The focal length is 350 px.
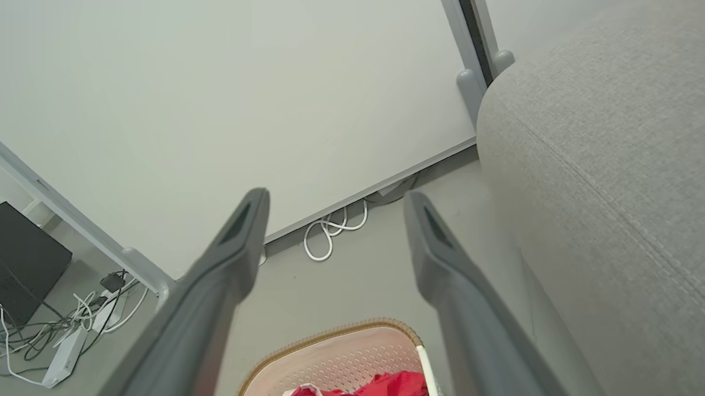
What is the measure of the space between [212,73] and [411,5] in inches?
16.14

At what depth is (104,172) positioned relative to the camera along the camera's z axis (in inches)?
30.32

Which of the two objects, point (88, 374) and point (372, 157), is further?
point (88, 374)

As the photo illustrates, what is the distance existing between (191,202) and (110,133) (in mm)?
235

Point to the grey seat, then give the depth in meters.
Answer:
(650, 142), 0.239 meters

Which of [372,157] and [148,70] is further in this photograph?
[372,157]

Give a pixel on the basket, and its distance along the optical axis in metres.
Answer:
[328, 360], 0.525 metres

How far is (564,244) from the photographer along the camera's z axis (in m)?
0.29

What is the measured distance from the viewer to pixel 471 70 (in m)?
0.71

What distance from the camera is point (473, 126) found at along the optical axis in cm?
79.6

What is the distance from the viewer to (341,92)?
715 millimetres

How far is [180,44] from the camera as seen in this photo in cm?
62.6

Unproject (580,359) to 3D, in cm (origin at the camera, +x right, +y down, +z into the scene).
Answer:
(31.0, 22.0, 47.5)

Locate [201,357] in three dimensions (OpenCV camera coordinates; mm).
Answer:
(-28, 30, 63)

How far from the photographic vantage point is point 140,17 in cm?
59.2

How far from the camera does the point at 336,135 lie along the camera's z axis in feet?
2.54

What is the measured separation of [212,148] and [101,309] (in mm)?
910

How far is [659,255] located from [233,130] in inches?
28.40
